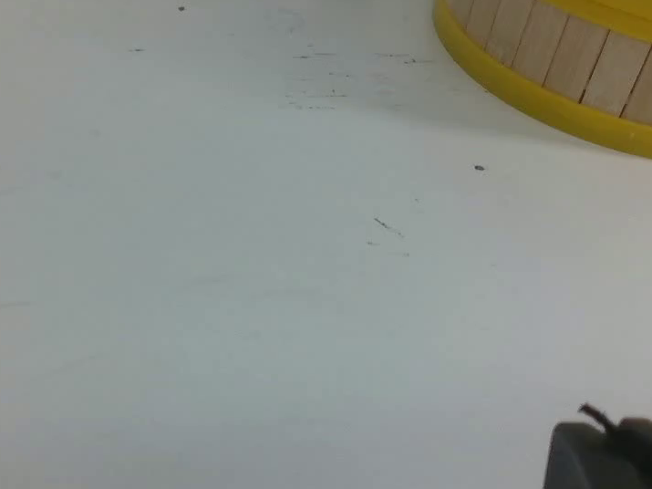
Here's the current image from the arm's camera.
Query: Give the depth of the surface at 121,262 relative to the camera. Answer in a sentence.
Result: The camera sees the surface at 121,262 at a depth of 28.8 cm.
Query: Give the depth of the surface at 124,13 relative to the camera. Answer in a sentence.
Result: From the lens, the surface at 124,13 is about 41.3 cm away.
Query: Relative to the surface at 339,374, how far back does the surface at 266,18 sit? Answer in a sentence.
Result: From the viewpoint, the surface at 266,18 is farther than the surface at 339,374 by approximately 16.5 cm.
